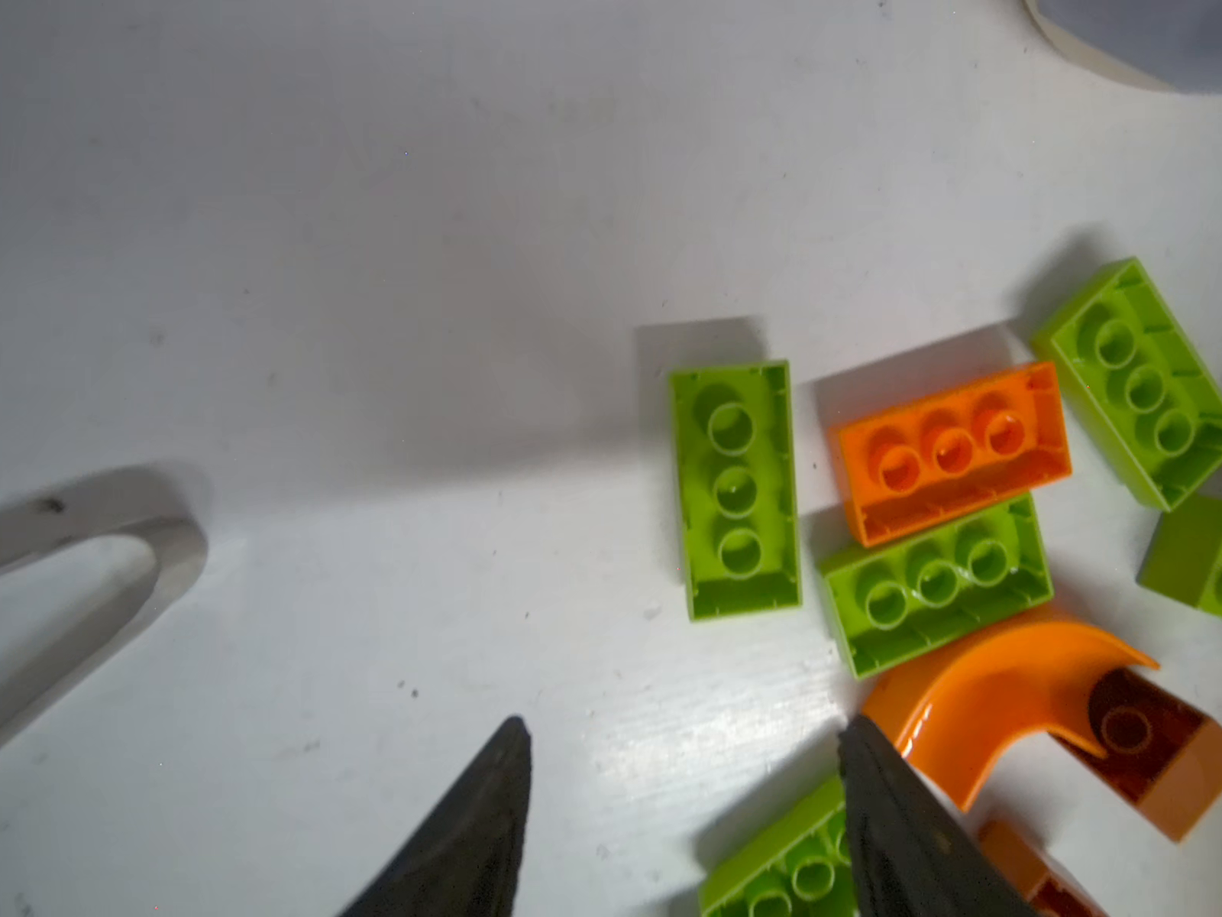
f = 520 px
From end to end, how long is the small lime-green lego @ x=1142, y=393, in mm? about 65 millimeters
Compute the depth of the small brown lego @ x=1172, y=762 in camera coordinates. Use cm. about 14.0 centimeters
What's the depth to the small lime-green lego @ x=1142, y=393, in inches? about 5.9 inches
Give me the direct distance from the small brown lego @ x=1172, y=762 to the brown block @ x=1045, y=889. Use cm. about 5.2 centimeters
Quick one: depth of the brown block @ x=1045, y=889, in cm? about 15.4 centimeters
